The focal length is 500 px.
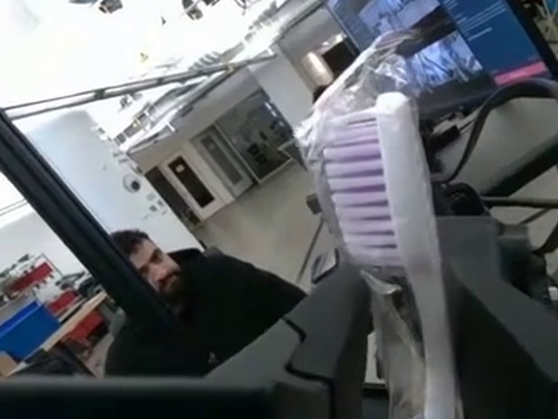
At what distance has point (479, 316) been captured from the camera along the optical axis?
7.9cm

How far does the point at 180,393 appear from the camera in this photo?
3.7 cm

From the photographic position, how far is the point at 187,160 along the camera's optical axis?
5.17 metres

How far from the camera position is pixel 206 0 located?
15.836ft

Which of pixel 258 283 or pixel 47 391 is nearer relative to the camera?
pixel 47 391

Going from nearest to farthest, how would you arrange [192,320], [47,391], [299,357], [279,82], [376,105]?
[47,391] → [299,357] → [376,105] → [192,320] → [279,82]

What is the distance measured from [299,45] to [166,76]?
4.391ft

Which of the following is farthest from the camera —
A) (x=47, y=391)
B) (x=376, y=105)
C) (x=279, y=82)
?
(x=279, y=82)

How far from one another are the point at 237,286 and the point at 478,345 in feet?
4.89

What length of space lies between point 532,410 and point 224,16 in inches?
205.88

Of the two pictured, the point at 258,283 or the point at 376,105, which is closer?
the point at 376,105

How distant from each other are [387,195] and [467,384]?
37 millimetres

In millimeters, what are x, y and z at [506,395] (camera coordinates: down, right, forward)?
(27, 33, 70)

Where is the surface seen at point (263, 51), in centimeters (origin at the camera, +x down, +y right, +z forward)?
(-158.9, -14.2, 509.7)

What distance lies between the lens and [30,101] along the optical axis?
3.95 m

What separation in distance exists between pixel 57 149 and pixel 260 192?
1976 mm

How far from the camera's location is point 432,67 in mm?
1032

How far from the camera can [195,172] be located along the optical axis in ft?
17.03

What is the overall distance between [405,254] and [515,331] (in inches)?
1.00

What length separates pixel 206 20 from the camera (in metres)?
4.90

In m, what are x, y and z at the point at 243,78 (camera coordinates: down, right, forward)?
(-1.335, -0.343, 5.181)

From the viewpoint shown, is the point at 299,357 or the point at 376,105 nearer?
the point at 299,357

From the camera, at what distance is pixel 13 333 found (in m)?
3.53
